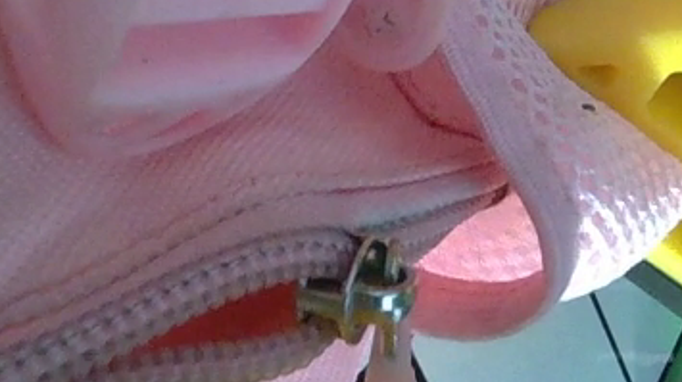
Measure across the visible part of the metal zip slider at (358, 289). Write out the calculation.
Real size ≈ 1.2 cm
Opposite edges: (340, 337), (379, 239)
Apparent size = sqrt((379 - 340)^2 + (337 - 239)^2) = 105 px
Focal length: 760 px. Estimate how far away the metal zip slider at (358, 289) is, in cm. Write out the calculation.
Depth = focal length * real size / apparent size = 760 * 1.2 / 105 = 8.7 cm
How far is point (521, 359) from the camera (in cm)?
24.2
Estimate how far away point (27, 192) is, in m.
0.069
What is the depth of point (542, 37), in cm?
12.9
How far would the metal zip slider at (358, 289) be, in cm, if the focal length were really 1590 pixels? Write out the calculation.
Depth = focal length * real size / apparent size = 1590 * 1.2 / 105 = 18.2 cm
